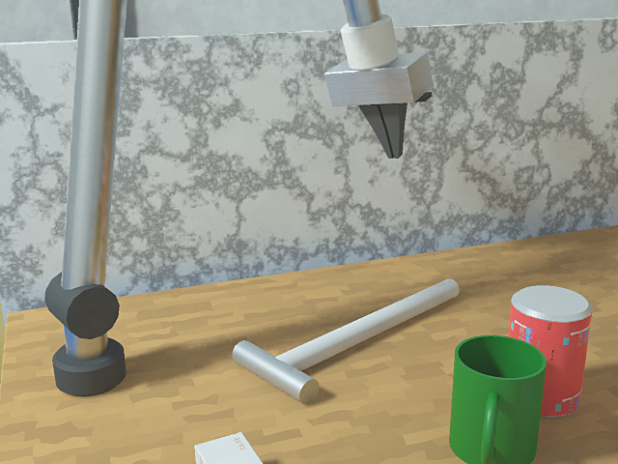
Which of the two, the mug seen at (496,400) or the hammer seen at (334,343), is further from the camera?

hammer

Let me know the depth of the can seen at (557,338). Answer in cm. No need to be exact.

68

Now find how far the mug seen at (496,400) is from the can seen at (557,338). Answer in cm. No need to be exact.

12

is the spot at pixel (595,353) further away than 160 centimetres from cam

No.

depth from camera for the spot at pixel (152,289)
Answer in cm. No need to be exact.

104

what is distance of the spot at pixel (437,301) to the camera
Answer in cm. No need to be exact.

93

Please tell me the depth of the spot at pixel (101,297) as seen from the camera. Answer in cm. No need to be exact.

73

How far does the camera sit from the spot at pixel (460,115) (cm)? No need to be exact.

111

